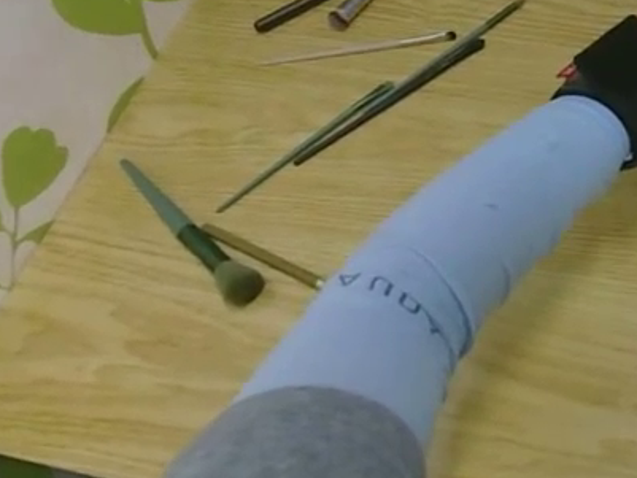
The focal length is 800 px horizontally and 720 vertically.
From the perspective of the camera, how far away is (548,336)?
0.446 meters

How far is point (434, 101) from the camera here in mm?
552

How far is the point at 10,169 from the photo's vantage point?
0.566 m

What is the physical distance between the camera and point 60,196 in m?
0.616

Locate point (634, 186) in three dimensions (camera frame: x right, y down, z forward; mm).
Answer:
(194, -33, 471)

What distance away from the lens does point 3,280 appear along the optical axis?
0.590m

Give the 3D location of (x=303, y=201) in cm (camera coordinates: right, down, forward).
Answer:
(-0.8, -2.8, 55.2)

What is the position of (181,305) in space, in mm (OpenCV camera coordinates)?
(-79, 42, 544)

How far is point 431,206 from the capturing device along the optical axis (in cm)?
32.8

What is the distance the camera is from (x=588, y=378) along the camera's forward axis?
0.429 meters

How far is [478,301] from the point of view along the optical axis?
325mm

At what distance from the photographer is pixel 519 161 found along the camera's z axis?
1.110 feet
